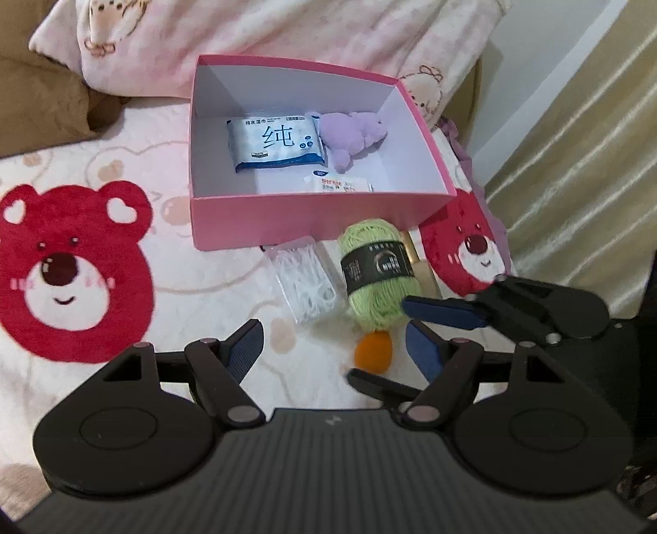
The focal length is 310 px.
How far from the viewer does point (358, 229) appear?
12.89 inches

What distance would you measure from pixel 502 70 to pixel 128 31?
0.87 m

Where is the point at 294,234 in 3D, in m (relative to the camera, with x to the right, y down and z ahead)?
(-0.039, -0.020, 0.328)

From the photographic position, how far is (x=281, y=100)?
0.38 m

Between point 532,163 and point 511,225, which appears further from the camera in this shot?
point 511,225

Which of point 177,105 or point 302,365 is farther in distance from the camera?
point 177,105

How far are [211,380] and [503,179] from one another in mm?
826

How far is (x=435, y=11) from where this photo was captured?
0.33 m

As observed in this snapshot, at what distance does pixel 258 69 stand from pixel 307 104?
0.10 meters

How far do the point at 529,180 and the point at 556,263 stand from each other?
22.7 cm

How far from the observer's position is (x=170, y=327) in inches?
10.34

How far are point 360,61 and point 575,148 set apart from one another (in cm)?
56.2

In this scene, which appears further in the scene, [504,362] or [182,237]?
[182,237]

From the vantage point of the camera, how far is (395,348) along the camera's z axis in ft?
1.11

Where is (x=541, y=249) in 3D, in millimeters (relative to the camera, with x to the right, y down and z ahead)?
(555, -9, 667)

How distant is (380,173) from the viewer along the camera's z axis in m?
0.45

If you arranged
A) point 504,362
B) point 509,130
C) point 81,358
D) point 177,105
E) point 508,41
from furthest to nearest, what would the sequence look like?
point 509,130 > point 508,41 > point 177,105 > point 81,358 > point 504,362

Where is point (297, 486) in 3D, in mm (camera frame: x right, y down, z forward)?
(-6, 39, 40)

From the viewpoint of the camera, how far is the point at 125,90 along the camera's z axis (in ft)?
0.93

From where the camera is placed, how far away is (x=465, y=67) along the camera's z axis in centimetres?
41.4

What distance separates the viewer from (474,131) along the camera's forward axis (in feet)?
2.84

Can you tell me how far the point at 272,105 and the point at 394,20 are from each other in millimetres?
218

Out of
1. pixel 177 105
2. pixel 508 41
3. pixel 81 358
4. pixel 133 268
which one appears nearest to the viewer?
pixel 81 358
